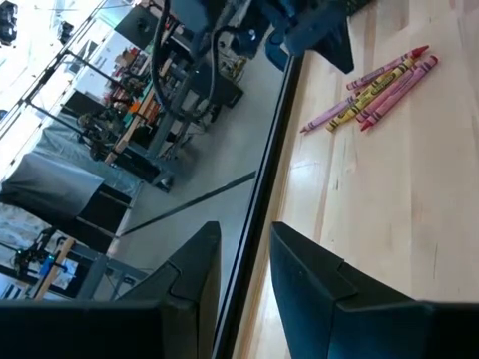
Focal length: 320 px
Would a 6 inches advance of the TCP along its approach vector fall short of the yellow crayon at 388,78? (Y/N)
Y
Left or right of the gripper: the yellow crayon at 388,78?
right
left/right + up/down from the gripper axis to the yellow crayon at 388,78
right by 6.8 inches / up by 1.7 inches
